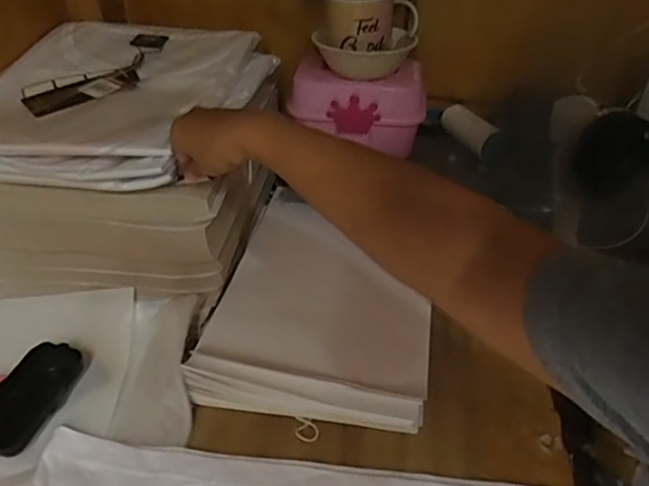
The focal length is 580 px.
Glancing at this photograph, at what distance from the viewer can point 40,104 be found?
0.596 m

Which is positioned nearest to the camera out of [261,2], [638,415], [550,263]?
[638,415]

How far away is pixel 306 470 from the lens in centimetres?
48.3

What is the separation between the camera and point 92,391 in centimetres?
54.3

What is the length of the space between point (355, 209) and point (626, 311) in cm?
17.1

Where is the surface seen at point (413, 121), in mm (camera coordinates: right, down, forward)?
(113, -155, 733)

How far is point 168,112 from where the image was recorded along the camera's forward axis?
56.3 cm

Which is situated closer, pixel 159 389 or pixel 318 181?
pixel 318 181

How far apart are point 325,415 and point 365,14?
454 mm

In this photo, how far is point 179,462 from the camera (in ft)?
1.585

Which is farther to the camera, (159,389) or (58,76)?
(58,76)

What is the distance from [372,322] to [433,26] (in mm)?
502

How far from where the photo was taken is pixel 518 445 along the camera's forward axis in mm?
508

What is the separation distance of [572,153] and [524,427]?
26.8 centimetres

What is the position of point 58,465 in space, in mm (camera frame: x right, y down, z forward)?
(-214, 179, 464)

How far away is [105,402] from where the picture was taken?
0.538m

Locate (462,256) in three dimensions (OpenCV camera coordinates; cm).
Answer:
(7.9, 0.8, 33.2)

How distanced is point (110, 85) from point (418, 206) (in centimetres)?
42.5

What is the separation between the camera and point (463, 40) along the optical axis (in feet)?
2.853

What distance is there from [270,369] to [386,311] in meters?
0.131

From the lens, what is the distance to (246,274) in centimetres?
65.5

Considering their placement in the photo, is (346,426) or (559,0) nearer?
(346,426)

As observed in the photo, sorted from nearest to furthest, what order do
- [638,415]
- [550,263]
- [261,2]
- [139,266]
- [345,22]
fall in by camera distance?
[638,415], [550,263], [139,266], [345,22], [261,2]
